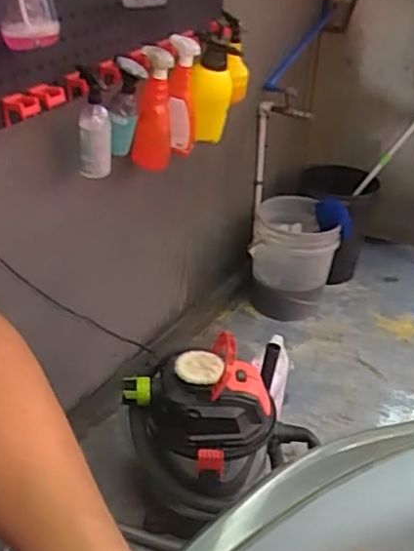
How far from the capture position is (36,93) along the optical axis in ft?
4.15

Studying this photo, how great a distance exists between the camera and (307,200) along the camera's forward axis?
2.42 metres

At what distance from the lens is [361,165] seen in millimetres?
2553

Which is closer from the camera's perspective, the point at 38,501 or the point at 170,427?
the point at 38,501

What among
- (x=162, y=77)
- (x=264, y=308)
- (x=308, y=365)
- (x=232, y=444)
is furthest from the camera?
(x=264, y=308)

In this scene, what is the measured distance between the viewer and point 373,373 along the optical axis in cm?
210.8

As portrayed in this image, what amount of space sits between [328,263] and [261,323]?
0.31 m

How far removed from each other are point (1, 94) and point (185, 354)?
65.1cm

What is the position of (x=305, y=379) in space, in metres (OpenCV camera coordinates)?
(0.313, 0.336, 2.028)

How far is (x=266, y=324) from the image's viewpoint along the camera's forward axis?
7.461 ft

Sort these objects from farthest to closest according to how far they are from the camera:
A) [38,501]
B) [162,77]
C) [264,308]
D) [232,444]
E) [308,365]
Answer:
[264,308]
[308,365]
[162,77]
[232,444]
[38,501]

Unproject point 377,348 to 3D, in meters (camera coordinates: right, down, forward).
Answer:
(0.595, 0.260, 2.252)

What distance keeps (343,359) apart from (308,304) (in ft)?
0.86

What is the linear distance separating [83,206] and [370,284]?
1477mm

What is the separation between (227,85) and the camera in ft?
5.63

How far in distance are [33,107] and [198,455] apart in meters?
0.79

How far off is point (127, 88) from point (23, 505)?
127.2cm

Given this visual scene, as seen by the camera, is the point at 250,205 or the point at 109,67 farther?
the point at 250,205

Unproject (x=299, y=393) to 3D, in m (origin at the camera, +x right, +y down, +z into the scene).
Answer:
(0.290, 0.373, 1.988)

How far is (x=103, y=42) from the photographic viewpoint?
147.7cm

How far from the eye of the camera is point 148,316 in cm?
197.9

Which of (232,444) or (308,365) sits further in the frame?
(308,365)

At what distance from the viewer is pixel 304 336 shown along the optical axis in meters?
2.26
